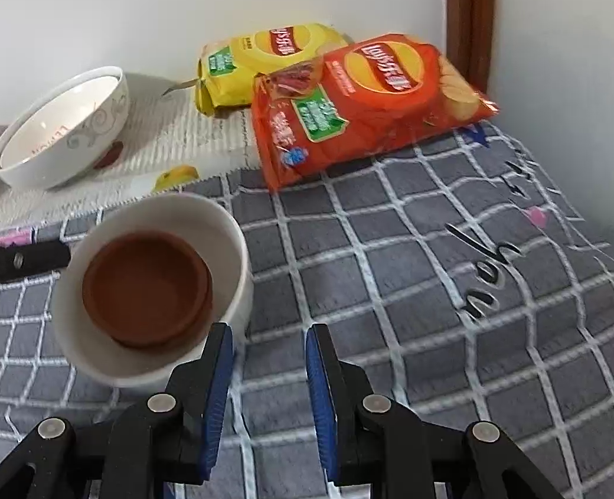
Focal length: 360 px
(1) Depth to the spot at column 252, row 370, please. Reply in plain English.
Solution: The distance from the camera to the spot at column 252, row 370 is 19 centimeters.
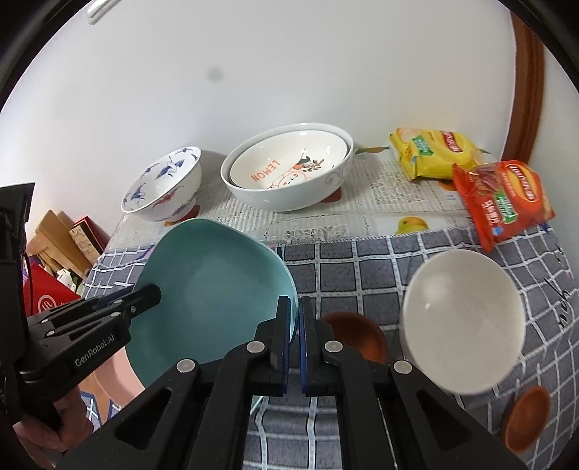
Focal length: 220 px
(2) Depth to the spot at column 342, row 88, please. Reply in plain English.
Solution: The distance from the camera to the spot at column 342, row 88 is 30 centimeters.
